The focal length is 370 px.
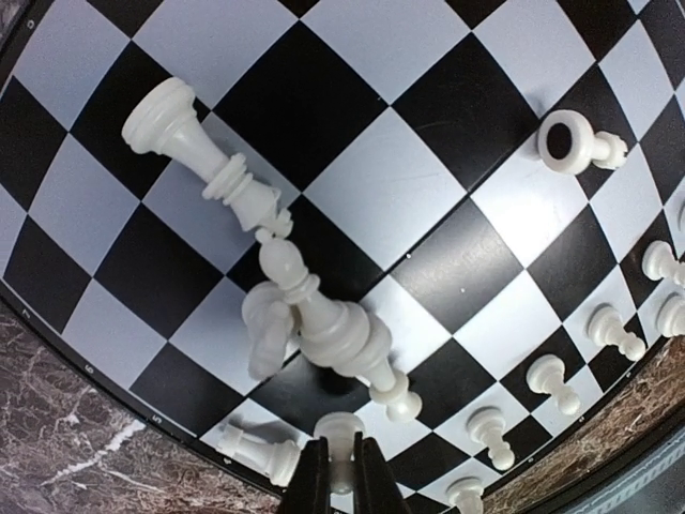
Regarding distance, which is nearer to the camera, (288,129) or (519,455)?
(288,129)

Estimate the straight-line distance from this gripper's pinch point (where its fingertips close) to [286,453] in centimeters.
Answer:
3.1

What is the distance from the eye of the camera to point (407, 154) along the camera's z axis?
0.091 metres

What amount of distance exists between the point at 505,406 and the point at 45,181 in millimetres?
180

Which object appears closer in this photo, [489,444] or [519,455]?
[489,444]

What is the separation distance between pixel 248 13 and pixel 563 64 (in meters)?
0.088

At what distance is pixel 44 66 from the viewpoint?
7.3cm

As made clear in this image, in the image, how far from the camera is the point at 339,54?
0.081 m

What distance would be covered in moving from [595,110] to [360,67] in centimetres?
7.5

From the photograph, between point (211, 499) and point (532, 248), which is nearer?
point (532, 248)

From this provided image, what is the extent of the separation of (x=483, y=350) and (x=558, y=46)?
100 millimetres

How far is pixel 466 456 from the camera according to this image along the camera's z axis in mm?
136

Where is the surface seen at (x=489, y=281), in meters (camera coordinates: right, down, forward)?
(0.048, 0.007, 0.105)

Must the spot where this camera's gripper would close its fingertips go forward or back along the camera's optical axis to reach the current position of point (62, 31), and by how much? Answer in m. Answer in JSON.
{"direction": "back", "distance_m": 0.022}

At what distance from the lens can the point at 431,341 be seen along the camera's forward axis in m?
0.111

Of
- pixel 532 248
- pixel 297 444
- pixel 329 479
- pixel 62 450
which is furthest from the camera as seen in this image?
pixel 62 450

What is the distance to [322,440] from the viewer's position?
90mm

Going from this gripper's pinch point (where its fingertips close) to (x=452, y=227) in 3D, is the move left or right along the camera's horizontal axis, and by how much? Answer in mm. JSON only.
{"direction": "right", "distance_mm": 31}

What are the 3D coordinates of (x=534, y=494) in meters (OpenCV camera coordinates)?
(0.137, 0.160, 0.188)

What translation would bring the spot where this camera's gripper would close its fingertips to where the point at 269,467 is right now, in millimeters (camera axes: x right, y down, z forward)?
(-25, 18, 19)

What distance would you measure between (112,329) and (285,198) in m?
0.072

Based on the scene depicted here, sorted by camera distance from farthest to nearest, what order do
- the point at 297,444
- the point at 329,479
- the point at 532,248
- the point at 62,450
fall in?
1. the point at 62,450
2. the point at 297,444
3. the point at 532,248
4. the point at 329,479

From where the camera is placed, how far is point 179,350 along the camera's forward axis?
108 millimetres

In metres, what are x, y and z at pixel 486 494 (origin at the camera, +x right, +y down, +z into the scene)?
(0.080, 0.122, 0.153)

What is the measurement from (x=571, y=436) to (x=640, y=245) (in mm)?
101

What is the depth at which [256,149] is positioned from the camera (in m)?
0.088

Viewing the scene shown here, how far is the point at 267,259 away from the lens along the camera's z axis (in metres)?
0.084
